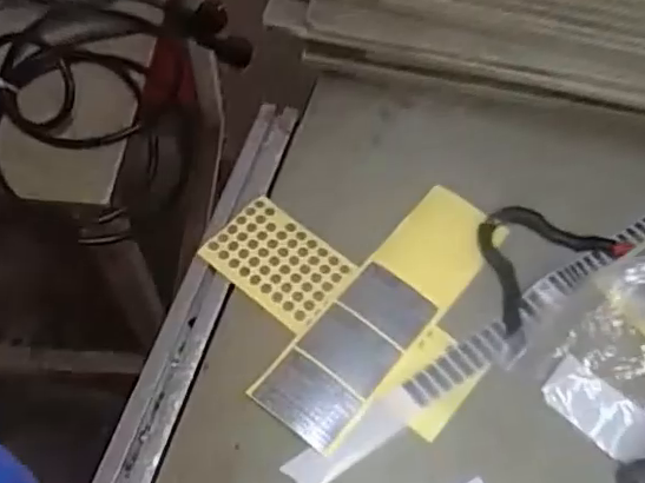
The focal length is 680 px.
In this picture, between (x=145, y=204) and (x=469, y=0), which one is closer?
(x=469, y=0)

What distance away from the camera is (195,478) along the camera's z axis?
0.51 metres

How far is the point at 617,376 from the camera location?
52.5cm

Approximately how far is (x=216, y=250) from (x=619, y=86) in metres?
0.41

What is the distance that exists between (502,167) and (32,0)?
567 mm

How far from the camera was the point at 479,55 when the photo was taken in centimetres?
61.7

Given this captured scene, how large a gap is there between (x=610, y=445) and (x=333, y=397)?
8.75 inches

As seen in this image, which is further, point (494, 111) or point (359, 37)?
point (494, 111)

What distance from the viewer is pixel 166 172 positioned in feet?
2.50

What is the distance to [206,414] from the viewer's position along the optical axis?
1.748 feet

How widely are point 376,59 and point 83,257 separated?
1.389 feet

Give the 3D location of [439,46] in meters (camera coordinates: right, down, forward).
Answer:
(0.108, -0.180, 0.617)

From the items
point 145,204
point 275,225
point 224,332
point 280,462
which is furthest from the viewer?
point 145,204

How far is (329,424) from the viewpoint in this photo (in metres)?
0.53

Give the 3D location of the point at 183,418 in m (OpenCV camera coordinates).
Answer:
(-0.108, 0.138, 0.531)

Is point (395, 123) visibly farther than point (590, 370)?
Yes

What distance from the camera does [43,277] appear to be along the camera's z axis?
83.6cm

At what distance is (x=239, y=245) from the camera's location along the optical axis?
616mm

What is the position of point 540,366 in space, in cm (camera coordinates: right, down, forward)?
(17.8, 10.2, 54.1)

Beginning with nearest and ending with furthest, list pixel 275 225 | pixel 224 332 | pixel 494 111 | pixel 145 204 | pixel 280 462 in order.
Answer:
pixel 280 462 < pixel 224 332 < pixel 275 225 < pixel 494 111 < pixel 145 204

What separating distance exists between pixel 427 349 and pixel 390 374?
0.04 metres

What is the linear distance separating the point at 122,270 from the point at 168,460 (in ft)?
1.22

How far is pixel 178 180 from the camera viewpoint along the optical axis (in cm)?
77.4
